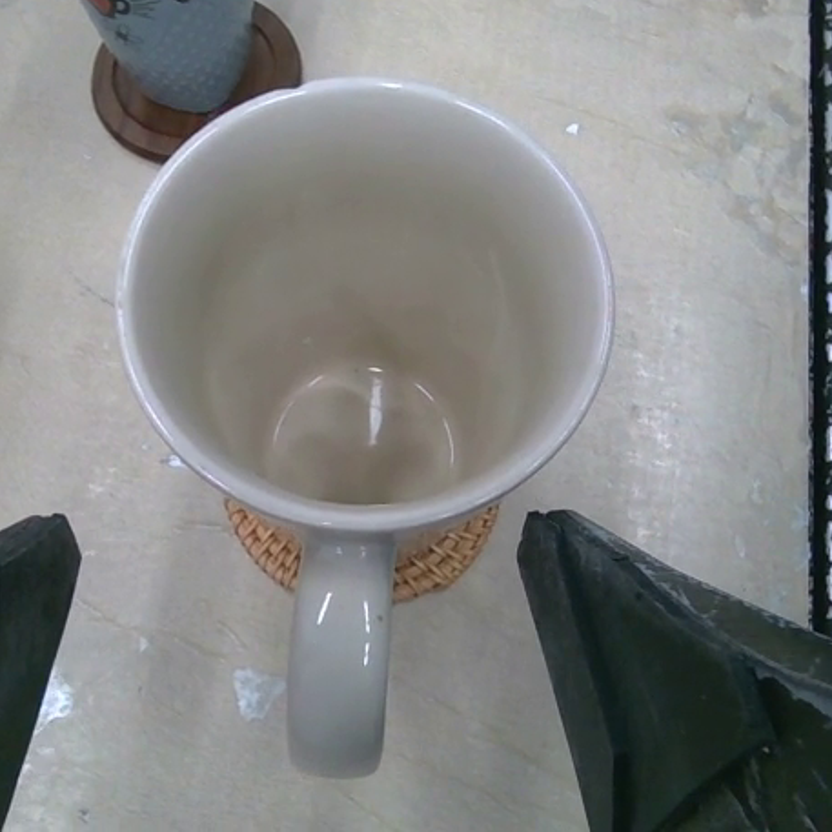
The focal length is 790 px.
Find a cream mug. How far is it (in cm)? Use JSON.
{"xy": [366, 314], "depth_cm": 23.7}
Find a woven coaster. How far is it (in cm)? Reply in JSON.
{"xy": [436, 563], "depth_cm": 26.7}
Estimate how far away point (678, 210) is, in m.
0.31
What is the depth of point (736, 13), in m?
0.34
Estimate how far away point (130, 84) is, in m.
0.33
